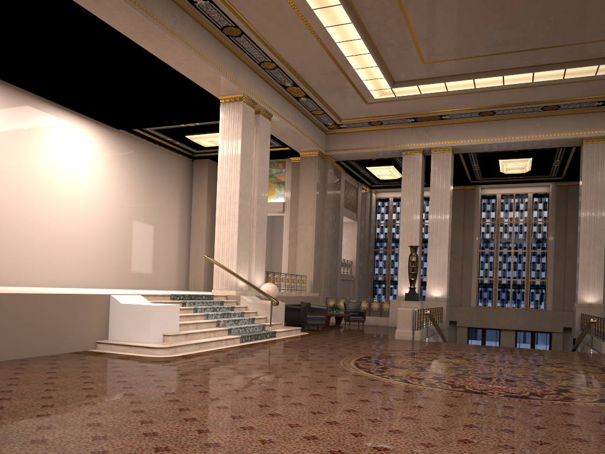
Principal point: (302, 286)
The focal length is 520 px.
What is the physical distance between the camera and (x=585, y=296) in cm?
1651

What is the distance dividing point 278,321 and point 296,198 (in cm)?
782

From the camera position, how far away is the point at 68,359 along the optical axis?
7.78 meters

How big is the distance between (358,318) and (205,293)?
5.49 meters

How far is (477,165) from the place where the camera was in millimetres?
21180

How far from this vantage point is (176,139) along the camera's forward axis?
19.1m

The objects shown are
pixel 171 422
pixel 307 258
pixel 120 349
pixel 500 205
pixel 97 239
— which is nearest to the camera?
pixel 171 422

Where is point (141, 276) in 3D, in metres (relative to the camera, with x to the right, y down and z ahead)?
(-5.85, -0.38, 18.91)

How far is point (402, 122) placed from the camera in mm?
18349

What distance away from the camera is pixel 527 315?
22979 mm

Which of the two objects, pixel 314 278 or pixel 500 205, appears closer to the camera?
pixel 314 278

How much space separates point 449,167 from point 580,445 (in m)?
15.3

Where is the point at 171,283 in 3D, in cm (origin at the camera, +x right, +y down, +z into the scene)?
(-519, -13, 2054)

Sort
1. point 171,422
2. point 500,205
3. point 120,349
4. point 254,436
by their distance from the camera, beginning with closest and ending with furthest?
point 254,436
point 171,422
point 120,349
point 500,205

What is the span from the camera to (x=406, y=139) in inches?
732

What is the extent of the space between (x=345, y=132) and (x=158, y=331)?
1287 centimetres

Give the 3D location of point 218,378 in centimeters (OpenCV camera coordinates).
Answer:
(-108, 118, 671)

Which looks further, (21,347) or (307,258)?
(307,258)

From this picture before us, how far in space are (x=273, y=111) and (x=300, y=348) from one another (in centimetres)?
818

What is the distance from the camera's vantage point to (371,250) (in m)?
26.2

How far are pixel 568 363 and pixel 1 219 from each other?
13863 mm

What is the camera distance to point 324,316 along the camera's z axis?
1502 centimetres

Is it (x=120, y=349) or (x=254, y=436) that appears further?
(x=120, y=349)
